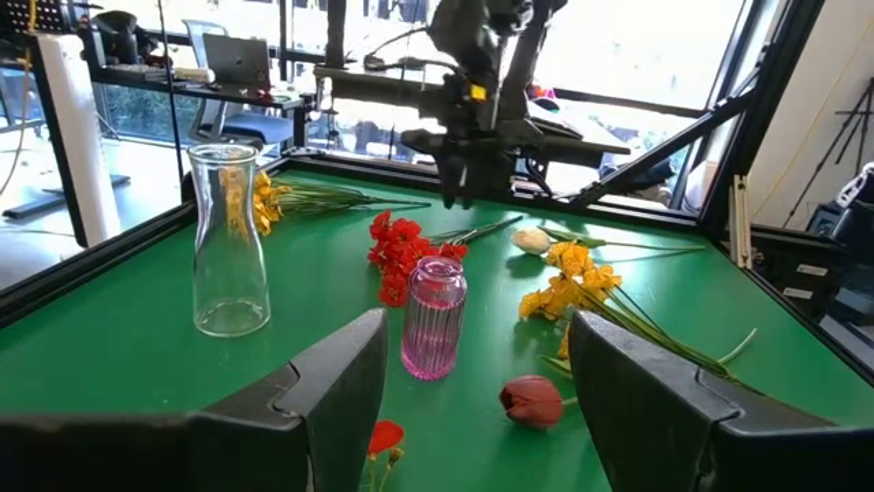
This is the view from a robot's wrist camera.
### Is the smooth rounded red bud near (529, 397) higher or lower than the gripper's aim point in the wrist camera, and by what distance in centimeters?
14.3 cm down.

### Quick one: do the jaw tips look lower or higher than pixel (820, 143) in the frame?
Lower.

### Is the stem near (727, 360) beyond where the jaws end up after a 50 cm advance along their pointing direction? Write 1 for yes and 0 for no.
0

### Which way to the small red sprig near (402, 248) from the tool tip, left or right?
Left.

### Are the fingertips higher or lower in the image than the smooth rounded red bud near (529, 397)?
Higher.

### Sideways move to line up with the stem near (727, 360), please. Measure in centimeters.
25.8 cm to the right.

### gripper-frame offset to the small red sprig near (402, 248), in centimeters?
4.9 cm to the left; 8.9 cm down; 30.8 cm forward.

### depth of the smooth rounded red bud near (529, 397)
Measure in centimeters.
30.4 cm.

